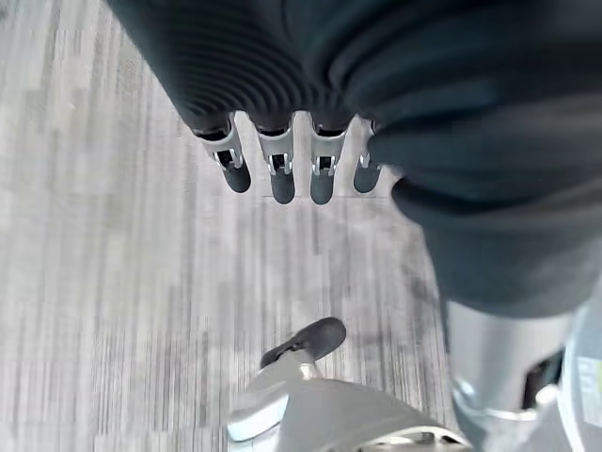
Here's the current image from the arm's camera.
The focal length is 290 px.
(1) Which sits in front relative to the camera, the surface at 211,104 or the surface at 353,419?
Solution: the surface at 211,104
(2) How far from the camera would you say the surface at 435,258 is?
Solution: 7.2 cm
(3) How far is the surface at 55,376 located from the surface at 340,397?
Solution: 59.6 cm
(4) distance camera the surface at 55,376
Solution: 52.3 cm
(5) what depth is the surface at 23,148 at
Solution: 56.9 cm
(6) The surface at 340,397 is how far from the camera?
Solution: 17.8 cm
